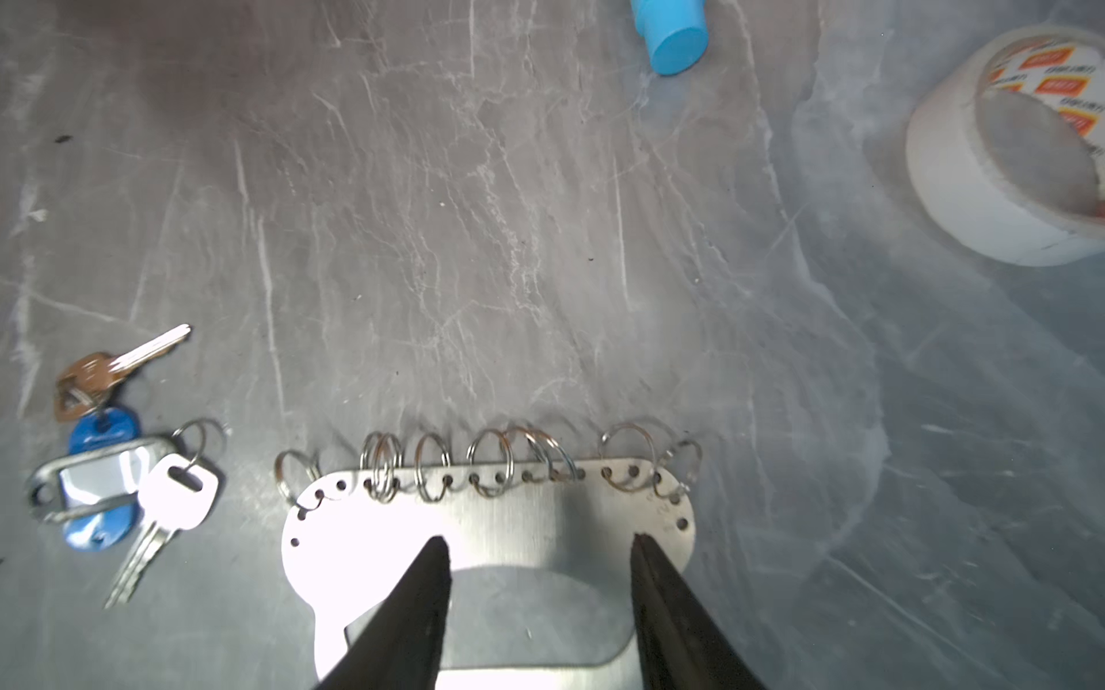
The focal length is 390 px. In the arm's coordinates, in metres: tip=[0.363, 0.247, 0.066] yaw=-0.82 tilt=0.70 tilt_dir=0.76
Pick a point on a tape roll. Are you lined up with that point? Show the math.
Tape roll: pixel (968, 196)
Going straight down, the gripper lands at: (537, 511)
Error right in the image ≈ 0.176 m
Error up in the image ≈ 0.112 m
Image right, in the arm's axes = (cos(yaw), sin(yaw)) = (cos(-0.82), sin(-0.82)) = (0.682, -0.731)
Image up, in the arm's axes = (-sin(yaw), cos(yaw)) = (0.731, 0.682)
Move = error right × image right + error up × image up = 0.176 × (0.682, -0.731) + 0.112 × (0.731, 0.682) = (0.202, -0.052) m
New position = tip + move = (0.363, 0.247) + (0.202, -0.052) = (0.565, 0.195) m
Distance to move = √(0.202² + (-0.052)²) = 0.209 m
Lined up (within 0.02 m)? 0.209 ≥ 0.02, so no
